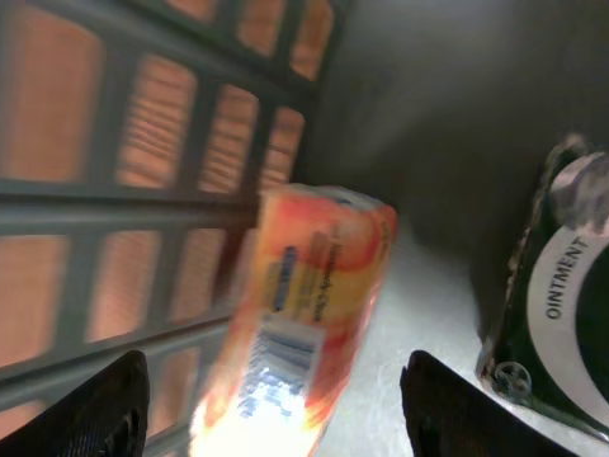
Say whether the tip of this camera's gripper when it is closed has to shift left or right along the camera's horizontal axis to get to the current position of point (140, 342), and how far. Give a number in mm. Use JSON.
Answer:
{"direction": "left", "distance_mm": 33}

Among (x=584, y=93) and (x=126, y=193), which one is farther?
(x=584, y=93)

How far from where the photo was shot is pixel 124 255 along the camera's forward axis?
0.088 metres

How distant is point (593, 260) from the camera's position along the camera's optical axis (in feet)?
0.314

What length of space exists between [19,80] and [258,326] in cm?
6.6

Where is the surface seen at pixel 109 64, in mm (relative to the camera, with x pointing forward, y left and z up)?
(71, 35, 29)

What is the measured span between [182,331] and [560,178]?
0.105 metres

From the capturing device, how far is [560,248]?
9.9 cm

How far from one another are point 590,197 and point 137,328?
0.110 m

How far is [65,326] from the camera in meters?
0.081

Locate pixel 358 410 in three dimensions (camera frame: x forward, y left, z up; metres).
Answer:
(0.142, -0.018, -0.062)

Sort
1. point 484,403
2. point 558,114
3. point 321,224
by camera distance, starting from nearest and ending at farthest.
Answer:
point 484,403
point 321,224
point 558,114

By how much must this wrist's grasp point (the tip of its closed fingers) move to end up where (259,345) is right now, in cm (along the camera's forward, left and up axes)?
(0.0, 0.2, 0.7)

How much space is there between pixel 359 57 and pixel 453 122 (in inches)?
1.37

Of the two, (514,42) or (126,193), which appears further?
(514,42)

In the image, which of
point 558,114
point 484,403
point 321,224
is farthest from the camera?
point 558,114

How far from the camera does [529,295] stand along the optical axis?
0.101 meters

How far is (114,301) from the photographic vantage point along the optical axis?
90 mm

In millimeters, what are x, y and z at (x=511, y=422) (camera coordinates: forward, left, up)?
(64, -31, -29)

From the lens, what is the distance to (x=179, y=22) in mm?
80

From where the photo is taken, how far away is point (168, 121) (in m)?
0.086

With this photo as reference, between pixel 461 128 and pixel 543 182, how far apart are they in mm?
28

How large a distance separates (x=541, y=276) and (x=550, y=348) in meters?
0.017

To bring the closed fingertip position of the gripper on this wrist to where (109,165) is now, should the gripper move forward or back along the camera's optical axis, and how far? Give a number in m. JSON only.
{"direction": "back", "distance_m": 0.017}

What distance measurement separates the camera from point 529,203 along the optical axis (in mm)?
117

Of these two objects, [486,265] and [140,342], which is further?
[486,265]

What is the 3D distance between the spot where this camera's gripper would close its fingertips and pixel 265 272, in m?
0.024
